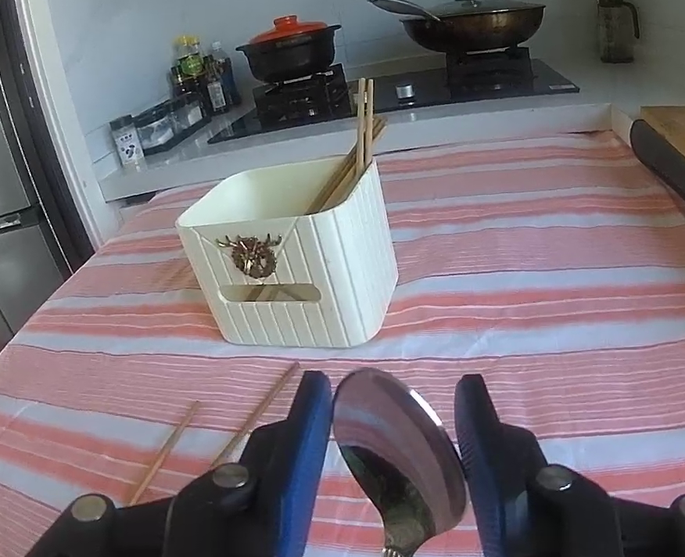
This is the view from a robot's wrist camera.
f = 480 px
Tell me how far into the scene the spoon at x=399, y=460 sits, measured from the camera. I need it in cm. -> About 10.5 cm.
Depth order question: does the point at x=260, y=184 come after the point at x=157, y=196 going away from the camera? -> No.
Is the point at x=648, y=481 or the point at x=404, y=219 the nearer one? -> The point at x=648, y=481 is the nearer one.
How far from the camera would you say the point at x=455, y=553 is? I need it in cm. -> The depth is 23.1 cm.
For the point at x=446, y=199 and the point at x=453, y=78, which is farther from the camera? -> The more distant is the point at x=453, y=78.
Distance from the spoon at x=399, y=460 to the point at x=260, y=184? I need it in cm. -> They're about 41.4 cm apart.
Length of the straight line joining the point at x=648, y=481 and the point at x=157, y=196? I need it in cm. -> 92.7 cm
How far is the point at x=446, y=199 from the point at x=455, y=553? I need it in cm. -> About 45.7 cm, straight-line.
